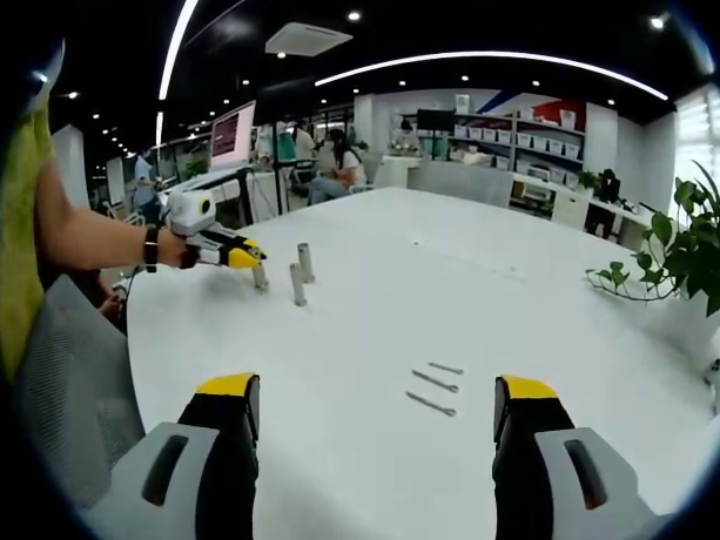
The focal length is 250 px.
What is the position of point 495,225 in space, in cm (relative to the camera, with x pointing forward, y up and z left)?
(68.2, 13.7, -41.7)

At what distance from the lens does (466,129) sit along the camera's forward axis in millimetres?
4331

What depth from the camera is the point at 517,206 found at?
331.4cm

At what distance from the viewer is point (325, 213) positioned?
0.805 m

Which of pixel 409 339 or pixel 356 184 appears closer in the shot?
pixel 409 339

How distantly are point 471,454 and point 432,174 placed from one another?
1.199 meters

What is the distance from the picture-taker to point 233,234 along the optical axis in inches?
14.95

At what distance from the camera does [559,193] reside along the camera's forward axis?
2.058 meters

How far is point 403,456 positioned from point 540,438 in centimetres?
12.8

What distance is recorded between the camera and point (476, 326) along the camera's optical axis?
30.0cm

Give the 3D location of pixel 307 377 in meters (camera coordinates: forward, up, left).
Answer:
(0.241, -0.113, 0.056)

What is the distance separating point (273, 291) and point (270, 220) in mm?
445

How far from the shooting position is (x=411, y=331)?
301 millimetres

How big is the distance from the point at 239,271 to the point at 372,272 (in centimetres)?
26.6

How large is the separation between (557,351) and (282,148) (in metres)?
2.075

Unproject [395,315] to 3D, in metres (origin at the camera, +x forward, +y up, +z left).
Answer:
(0.332, -0.061, -0.048)

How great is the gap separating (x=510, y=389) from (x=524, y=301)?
0.933 ft

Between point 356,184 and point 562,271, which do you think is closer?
point 562,271

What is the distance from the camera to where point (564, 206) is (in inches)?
77.56

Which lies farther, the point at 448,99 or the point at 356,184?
the point at 448,99

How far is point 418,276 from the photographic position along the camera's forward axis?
0.422 meters

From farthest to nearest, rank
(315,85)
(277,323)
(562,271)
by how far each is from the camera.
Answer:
(315,85) → (562,271) → (277,323)

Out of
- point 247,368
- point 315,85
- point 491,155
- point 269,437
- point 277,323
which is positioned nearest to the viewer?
point 269,437
